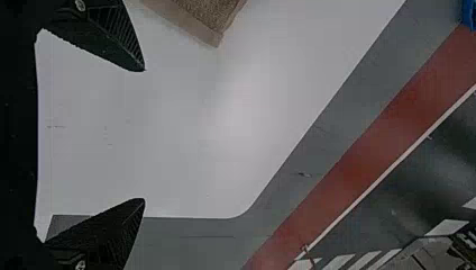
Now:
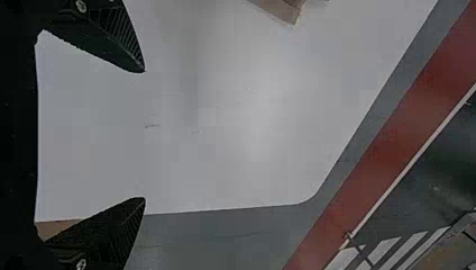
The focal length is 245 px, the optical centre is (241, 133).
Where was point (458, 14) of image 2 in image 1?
[429, 54]
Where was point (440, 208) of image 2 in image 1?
[395, 231]
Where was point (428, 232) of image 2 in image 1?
[381, 252]
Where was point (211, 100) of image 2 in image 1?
[122, 109]
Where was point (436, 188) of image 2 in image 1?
[393, 212]
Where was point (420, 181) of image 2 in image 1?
[379, 204]
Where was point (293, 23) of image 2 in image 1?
[217, 45]
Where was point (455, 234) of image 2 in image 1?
[405, 257]
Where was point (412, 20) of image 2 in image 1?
[344, 60]
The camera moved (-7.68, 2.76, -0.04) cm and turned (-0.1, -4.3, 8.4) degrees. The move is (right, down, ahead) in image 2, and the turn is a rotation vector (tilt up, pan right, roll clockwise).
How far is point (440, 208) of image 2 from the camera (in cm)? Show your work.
In image 1: (395, 231)
Lens distortion: small
Without the rotation = (395, 231) rotated by (0.1, 4.3, -8.4) degrees = (435, 210)
Disparity in x = 435 - 440 = -5 px, too small to triangulate
Depth by eye ≈ 378.9 cm
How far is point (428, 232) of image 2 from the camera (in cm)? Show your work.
In image 1: (381, 252)
Lens distortion: small
Without the rotation = (381, 252) rotated by (0.1, 4.3, -8.4) degrees = (423, 233)
Disparity in x = 423 - 428 = -5 px, too small to triangulate
Depth by eye ≈ 429.0 cm
